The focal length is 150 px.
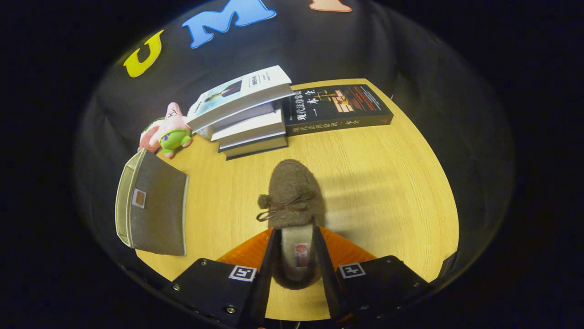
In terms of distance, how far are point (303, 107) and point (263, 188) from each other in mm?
245

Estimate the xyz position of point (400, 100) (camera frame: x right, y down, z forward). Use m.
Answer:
(0.478, -0.367, 0.486)

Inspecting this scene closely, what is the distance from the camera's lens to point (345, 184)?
265mm

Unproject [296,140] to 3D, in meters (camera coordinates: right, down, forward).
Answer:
(0.000, -0.082, 0.346)

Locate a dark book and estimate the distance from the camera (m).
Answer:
[337, 110], 0.318 m

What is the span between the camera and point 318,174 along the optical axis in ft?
0.94

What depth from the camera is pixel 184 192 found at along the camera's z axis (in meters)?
0.33

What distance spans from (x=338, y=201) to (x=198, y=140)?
0.50 metres

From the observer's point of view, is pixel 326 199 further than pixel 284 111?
No

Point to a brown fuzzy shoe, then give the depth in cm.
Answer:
(292, 191), 20.2 cm

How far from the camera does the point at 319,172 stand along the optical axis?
29.0 cm

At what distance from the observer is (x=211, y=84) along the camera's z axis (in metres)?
0.45

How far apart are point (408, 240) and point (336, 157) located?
0.24m

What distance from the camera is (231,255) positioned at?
8.6 centimetres

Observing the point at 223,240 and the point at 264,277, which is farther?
the point at 223,240

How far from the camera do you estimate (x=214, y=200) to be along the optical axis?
0.30m

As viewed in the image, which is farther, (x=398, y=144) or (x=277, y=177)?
(x=398, y=144)

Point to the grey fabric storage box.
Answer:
[152,208]

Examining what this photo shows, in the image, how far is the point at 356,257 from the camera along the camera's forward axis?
0.08 metres

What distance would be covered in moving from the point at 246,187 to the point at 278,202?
0.451 feet

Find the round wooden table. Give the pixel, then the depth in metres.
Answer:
(387, 191), 0.238 metres
